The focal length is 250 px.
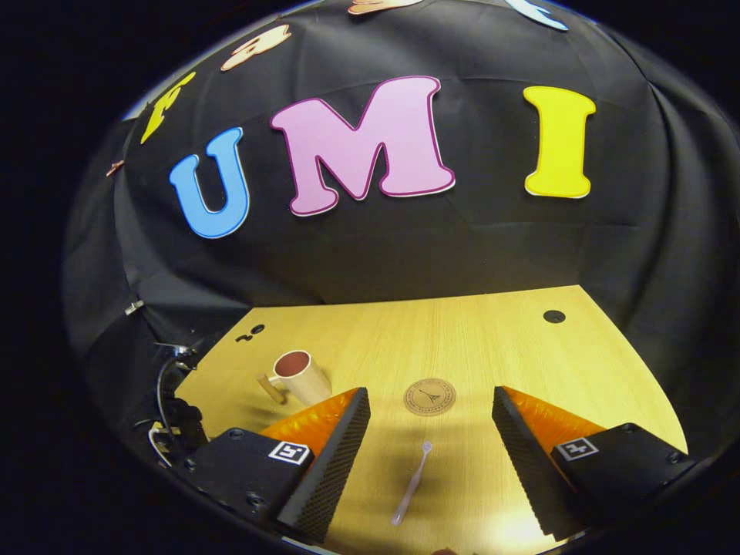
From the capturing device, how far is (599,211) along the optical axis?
0.37m

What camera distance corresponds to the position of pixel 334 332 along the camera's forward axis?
60.2 cm

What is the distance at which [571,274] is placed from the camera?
0.49m

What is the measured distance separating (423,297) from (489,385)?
33.6 cm

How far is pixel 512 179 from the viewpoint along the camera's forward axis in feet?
1.35

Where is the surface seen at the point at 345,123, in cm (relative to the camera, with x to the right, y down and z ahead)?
(-6.6, -34.0, 40.0)

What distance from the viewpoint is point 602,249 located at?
41.8cm

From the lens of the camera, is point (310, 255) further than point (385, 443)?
Yes

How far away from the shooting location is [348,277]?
64.0cm

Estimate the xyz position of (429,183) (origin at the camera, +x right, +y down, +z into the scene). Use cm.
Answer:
(11.1, -21.4, 45.4)

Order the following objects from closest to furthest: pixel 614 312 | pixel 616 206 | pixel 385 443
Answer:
pixel 385 443
pixel 616 206
pixel 614 312

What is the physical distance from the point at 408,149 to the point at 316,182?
0.20 metres

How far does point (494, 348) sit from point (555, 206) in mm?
381

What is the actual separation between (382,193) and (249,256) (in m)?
0.43

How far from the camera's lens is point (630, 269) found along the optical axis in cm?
38.5

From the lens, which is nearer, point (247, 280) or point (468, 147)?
point (468, 147)

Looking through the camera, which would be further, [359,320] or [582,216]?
[359,320]

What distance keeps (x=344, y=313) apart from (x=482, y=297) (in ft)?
1.23

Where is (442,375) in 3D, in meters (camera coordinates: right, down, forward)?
(0.123, 0.200, 0.401)

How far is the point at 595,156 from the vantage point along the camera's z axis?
0.995 ft

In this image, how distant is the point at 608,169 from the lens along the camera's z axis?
0.999 ft

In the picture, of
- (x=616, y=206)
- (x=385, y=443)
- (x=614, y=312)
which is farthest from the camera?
(x=614, y=312)

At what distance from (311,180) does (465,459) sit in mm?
624
